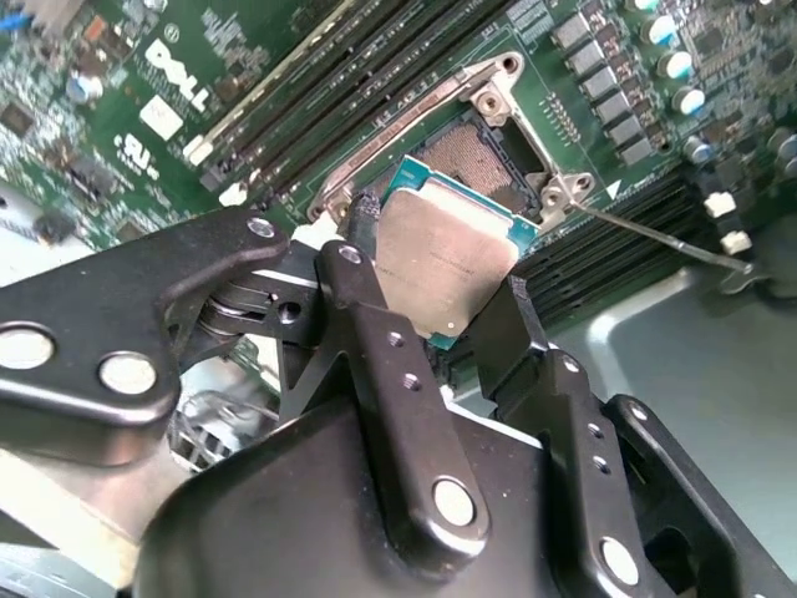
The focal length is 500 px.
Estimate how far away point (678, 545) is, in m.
0.095
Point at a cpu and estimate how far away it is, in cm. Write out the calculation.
Location: (453, 267)
Edge pixels: (379, 214), (494, 291)
Span in the image = √((494 - 379)² + (291 - 214)²) = 138 px
Actual span ≈ 4.4 cm
Depth = focal length × actual span / span in the image = 500 × 4.4 / 138 = 15.9 cm
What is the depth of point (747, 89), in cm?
17.7
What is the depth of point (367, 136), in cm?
18.9
